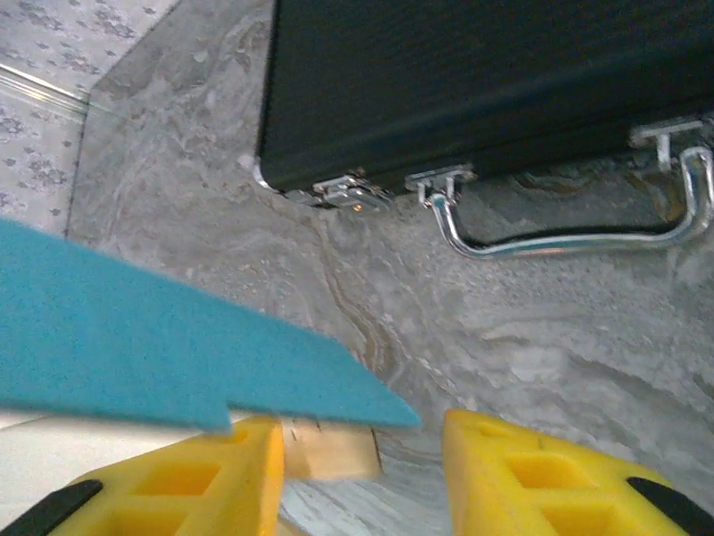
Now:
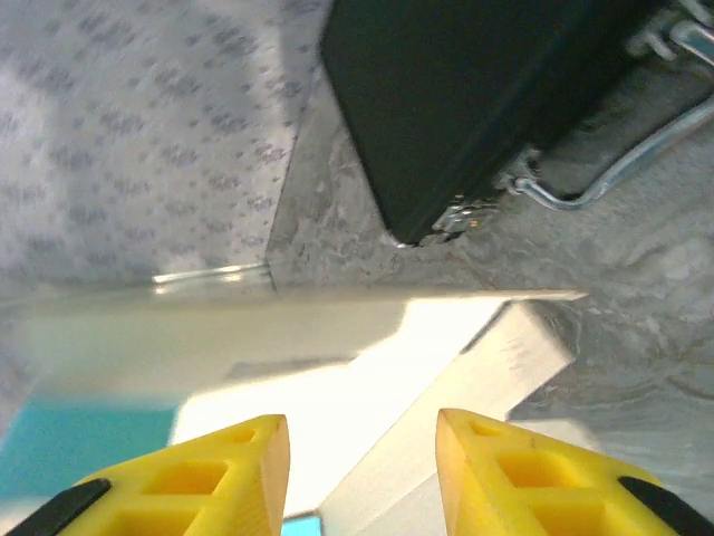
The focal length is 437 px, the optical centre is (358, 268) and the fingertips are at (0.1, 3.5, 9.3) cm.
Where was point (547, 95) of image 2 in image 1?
[522, 126]
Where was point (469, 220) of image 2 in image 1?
[355, 201]
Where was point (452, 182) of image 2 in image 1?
[364, 152]
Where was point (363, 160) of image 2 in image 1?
[273, 56]
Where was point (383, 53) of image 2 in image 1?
out of view
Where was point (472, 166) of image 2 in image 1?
[396, 150]
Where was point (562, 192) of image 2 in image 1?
[464, 231]
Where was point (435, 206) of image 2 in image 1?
[332, 165]
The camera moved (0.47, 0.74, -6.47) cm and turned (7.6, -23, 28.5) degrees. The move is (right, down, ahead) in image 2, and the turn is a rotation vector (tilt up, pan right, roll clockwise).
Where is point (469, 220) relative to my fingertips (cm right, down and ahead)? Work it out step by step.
Match in image 1: (355, 201)
Lens distortion: small
Without the rotation = (355, 201) rotated by (-7.6, 23, -28.5) degrees = (511, 220)
Parallax in x = 511 − 469 = 42 px
Pixels from centre = 511 − 358 = 153 px
Depth = (focal length × move right − pixels from centre × move ahead) / parallax = (437 × 0.47 − 153 × (-6.47)) / 42 = (205.39 − (-989.91)) / 42 = 1195.3 / 42 = 28.5 cm
Right of the camera = (x − centre x) × depth / focal length = (469 − 358) × 28.5 / 437 = 7.2 cm
Down from the camera = (y − centre y) × depth / focal length = (220 − 268) × 28.5 / 437 = -3.1 cm
Offset = (right, down, depth) − fingertips = (7.2, -3.1, 28.5) − (0.1, 3.5, 9.3) = (7.1, -6.6, 19.2) cm
Between the fingers? no
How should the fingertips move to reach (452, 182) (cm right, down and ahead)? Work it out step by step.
Match in image 1: (364, 152)
Lens distortion: small
Without the rotation = (364, 152) rotated by (-7.6, 23, -28.5) degrees = (494, 173)
Parallax in x = 494 − 452 = 42 px
Pixels from centre = 494 − 358 = 136 px
Depth = (focal length × move right − pixels from centre × move ahead) / parallax = (437 × 0.47 − 136 × (-6.47)) / 42 = (205.39 − (-879.92)) / 42 = 1085.31 / 42 = 25.8 cm
Right of the camera = (x − centre x) × depth / focal length = (452 − 358) × 25.8 / 437 = 5.5 cm
Down from the camera = (y − centre y) × depth / focal length = (182 − 268) × 25.8 / 437 = -5.1 cm
Offset = (right, down, depth) − fingertips = (5.5, -5.1, 25.8) − (0.1, 3.5, 9.3) = (5.4, -8.6, 16.5) cm
Between the fingers? no
